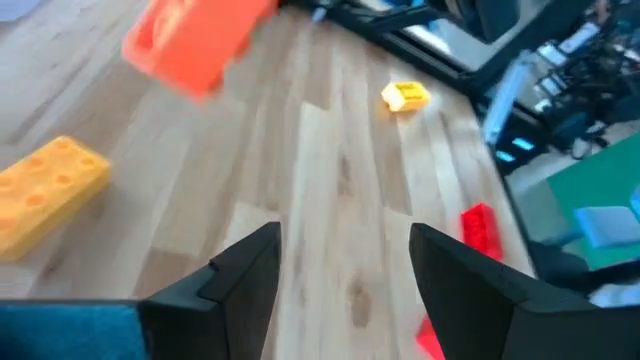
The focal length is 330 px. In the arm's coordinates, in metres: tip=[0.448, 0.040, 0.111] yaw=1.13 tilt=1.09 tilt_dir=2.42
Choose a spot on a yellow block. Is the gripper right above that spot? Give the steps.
Yellow block: at (52, 181)
Where the gripper would land: (246, 328)
Error right in the picture ≈ -0.121 m
Error up in the picture ≈ 0.052 m
Picture right, in the arm's axes = (cos(yaw), sin(yaw)) = (cos(1.13), sin(1.13)) = (0.427, 0.904)
Picture up, in the arm's axes = (-sin(yaw), cos(yaw)) = (-0.904, 0.427)
Move = error right * picture right + error up * picture up = -0.121 * (0.427, 0.904) + 0.052 * (-0.904, 0.427) = (-0.099, -0.087) m
Goal = tip + move = (0.448, 0.040) + (-0.099, -0.087) = (0.349, -0.047) m
Distance to move = sqrt((-0.099)^2 + (-0.087)^2) = 0.132 m
Lined up (within 0.02 m)? 0.132 >= 0.02, so no
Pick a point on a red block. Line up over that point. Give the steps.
Red block: at (481, 236)
Where the gripper would land: (246, 328)
Error right in the picture ≈ 0.220 m
Error up in the picture ≈ 0.106 m
Picture right, in the arm's axes = (cos(yaw), sin(yaw)) = (cos(1.13), sin(1.13)) = (0.427, 0.904)
Picture up, in the arm's axes = (-sin(yaw), cos(yaw)) = (-0.904, 0.427)
Move = error right * picture right + error up * picture up = 0.220 * (0.427, 0.904) + 0.106 * (-0.904, 0.427) = (-0.002, 0.244) m
Goal = tip + move = (0.448, 0.040) + (-0.002, 0.244) = (0.446, 0.284) m
Distance to move = sqrt((-0.002)^2 + 0.244^2) = 0.244 m
Lined up before moving (within 0.02 m)? 0.244 >= 0.02, so no
